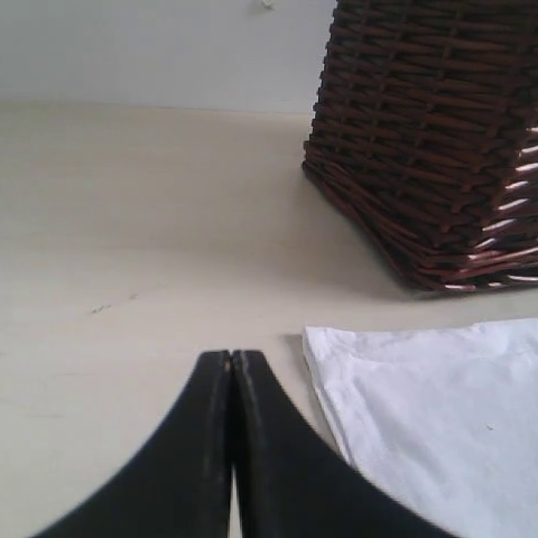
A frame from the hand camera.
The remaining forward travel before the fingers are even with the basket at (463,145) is 27.0 centimeters.
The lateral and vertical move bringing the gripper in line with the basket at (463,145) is 15.7 centimeters to the right and 0.4 centimeters up.
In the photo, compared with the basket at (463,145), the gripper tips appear lower.
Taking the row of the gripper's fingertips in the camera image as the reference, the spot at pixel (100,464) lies below it.
